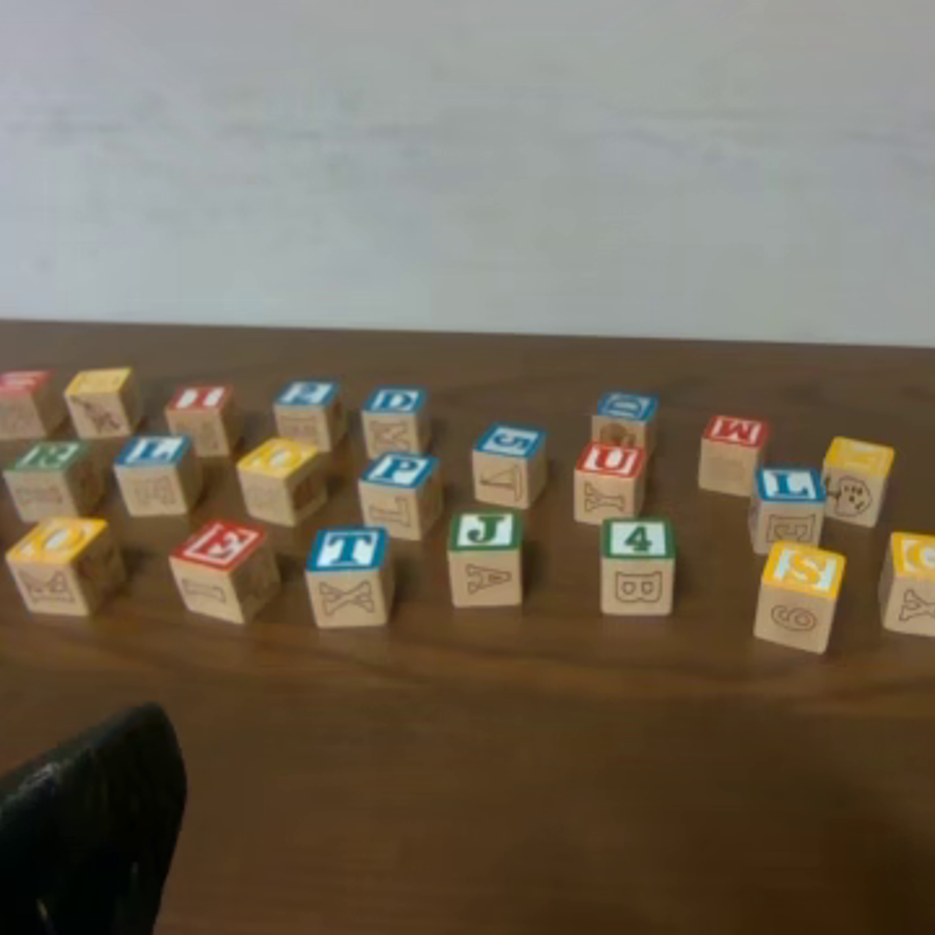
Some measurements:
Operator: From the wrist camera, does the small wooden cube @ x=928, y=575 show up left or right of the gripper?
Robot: right
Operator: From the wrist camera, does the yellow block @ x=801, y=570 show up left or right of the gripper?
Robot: right
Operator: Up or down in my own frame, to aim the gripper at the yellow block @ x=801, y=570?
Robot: down
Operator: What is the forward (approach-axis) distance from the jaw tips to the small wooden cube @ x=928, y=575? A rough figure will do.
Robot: about 22 cm
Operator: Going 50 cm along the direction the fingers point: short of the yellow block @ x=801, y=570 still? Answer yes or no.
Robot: no
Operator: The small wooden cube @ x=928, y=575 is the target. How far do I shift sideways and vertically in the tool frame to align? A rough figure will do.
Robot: right: 13 cm / down: 11 cm
